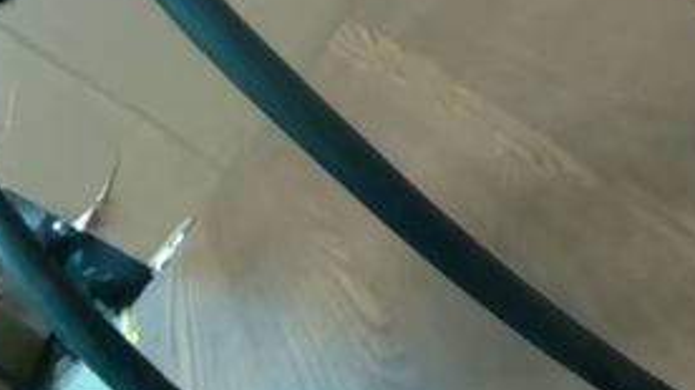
The photo places the spot at pixel (550, 162) at a depth of 50.6cm.
Comparing how far the spot at pixel (585, 44) and the spot at pixel (693, 373) are from the camera, the farther is the spot at pixel (585, 44).
Looking through the camera, the spot at pixel (540, 373) is about 42.0cm away.
Taking depth into account, the spot at pixel (492, 122) and the spot at pixel (691, 189) are 19.9cm apart.
Compared with the spot at pixel (691, 189), the spot at pixel (572, 132) is farther from the lens by 10.0cm.
